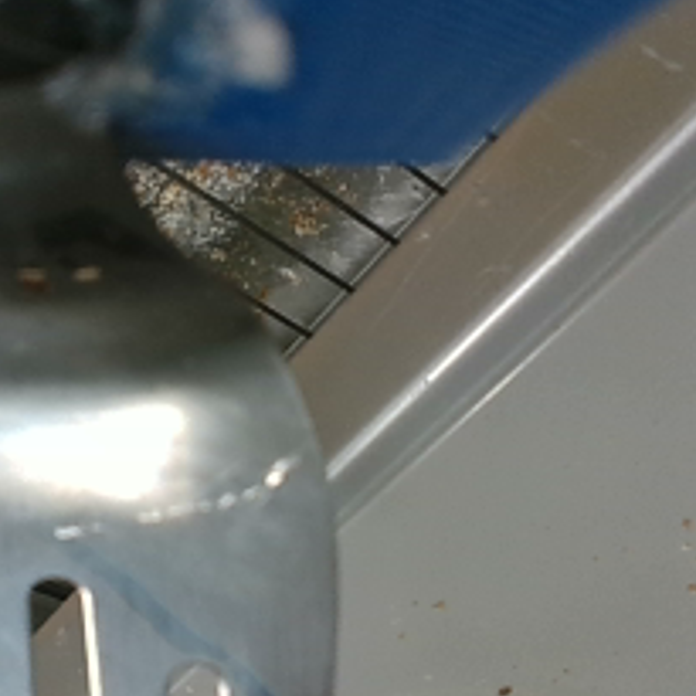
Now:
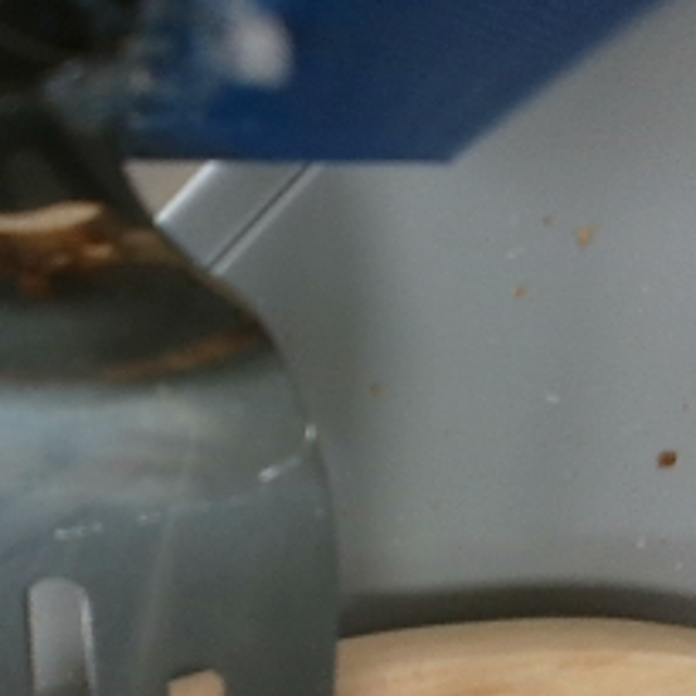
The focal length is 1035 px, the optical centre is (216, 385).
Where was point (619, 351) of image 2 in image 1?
[475, 649]
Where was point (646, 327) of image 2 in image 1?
[492, 636]
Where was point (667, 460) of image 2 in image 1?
[512, 689]
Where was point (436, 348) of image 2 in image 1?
[356, 666]
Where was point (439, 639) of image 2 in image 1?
out of view
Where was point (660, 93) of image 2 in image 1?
[488, 535]
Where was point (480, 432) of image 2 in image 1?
out of view
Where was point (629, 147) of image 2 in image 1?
[470, 562]
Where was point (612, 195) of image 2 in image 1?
[462, 584]
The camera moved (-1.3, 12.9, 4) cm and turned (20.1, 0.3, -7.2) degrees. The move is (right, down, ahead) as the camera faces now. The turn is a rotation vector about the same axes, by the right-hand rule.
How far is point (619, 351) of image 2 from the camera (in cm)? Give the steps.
Same point in image 1: (475, 649)
Lens distortion: small
With the camera's turn undone = (475, 649) rotated by (-20.1, -0.3, 7.2) degrees = (448, 1131)
Parallax in y = 1131 - 351 = 780 px
Pixels from centre = 1131 - 385 = 746 px
Depth = (focal length * move down - pixels from centre * move ahead) / parallax = (1035 * 12.9 - 746 * 4) / 780 = (13351.5 - 2984) / 780 = 10367.5 / 780 = 13.3 cm
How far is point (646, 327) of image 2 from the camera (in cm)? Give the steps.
Same point in image 1: (492, 636)
Lens distortion: small
With the camera's turn undone = (492, 636) rotated by (-20.1, -0.3, 7.2) degrees = (469, 1116)
Parallax in y = 1116 - 327 = 789 px
Pixels from centre = 1116 - 385 = 731 px
Depth = (focal length * move down - pixels from centre * move ahead) / parallax = (1035 * 12.9 - 731 * 4) / 789 = (13351.5 - 2924) / 789 = 10427.5 / 789 = 13.2 cm
